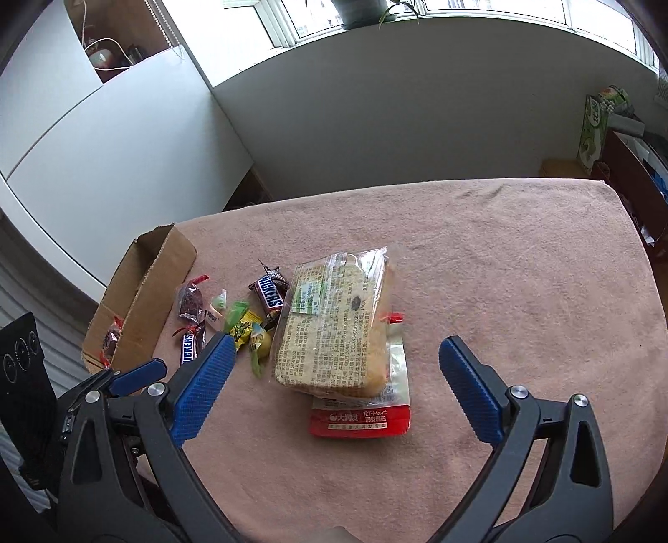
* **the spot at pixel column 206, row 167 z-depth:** 639mm
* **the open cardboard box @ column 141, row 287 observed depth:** 265mm
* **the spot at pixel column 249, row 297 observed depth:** 280mm
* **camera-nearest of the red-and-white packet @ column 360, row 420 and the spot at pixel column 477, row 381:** the spot at pixel column 477, row 381
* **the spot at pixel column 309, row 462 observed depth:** 155mm
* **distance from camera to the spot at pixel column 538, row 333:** 152mm
